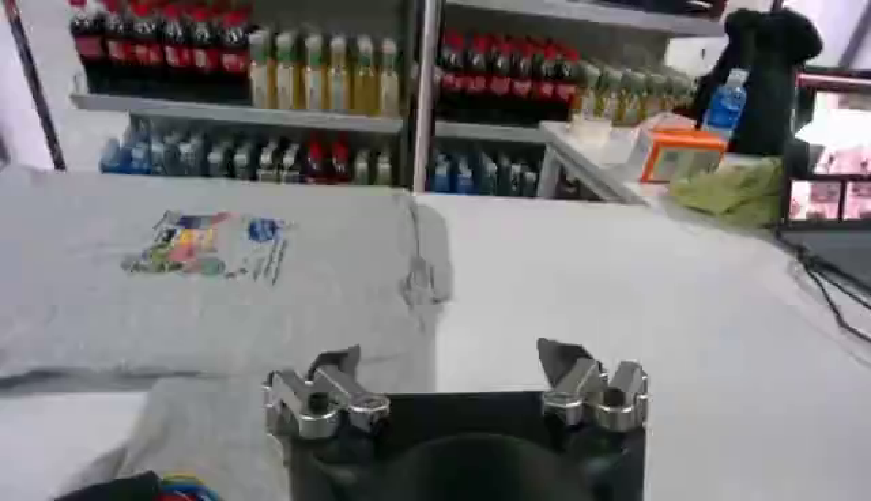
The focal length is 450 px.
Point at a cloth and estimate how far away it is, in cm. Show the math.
Pixel: (736, 194)
Endpoints: (723, 169), (734, 224)
Apparent size = √((734 − 723)² + (224 − 169)²) = 56 px
Actual size ≈ 9.5 cm
Depth = focal length × actual size ÷ apparent size = 450 × 9.5 ÷ 56 = 76.3 cm
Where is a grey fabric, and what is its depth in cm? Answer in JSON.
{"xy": [98, 320], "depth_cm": 35.9}
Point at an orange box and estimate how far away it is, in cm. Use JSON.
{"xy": [675, 154], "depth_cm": 83.4}
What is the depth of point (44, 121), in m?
1.15
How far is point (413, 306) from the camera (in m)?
0.42
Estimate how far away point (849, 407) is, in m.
0.37
